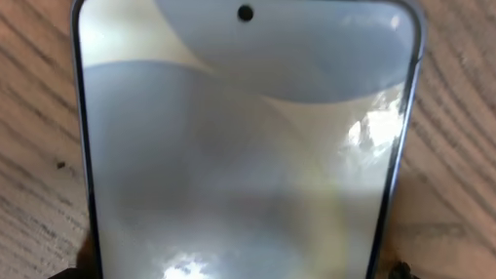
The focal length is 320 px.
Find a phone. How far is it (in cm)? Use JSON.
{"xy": [245, 97], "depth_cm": 7.3}
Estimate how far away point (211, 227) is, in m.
0.08
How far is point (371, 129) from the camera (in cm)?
7.6
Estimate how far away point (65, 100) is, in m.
0.08
